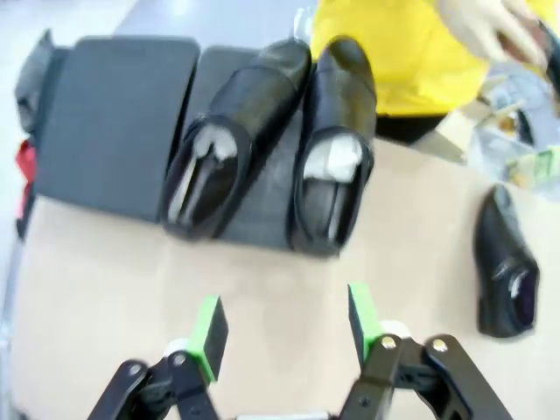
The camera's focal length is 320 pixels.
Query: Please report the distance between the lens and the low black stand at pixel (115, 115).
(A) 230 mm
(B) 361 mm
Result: B
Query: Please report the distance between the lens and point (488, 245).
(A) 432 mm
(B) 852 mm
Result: A
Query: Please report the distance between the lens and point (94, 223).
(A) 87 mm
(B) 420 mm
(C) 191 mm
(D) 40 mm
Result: B
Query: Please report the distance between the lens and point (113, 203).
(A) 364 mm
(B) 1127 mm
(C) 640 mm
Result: A
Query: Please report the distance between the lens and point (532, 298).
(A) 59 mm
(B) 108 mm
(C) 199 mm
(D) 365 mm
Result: D
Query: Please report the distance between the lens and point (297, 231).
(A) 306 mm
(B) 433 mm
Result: A
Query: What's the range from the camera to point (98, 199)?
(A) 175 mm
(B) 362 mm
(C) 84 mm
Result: B
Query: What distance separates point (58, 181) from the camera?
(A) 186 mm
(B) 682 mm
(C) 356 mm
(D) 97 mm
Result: C
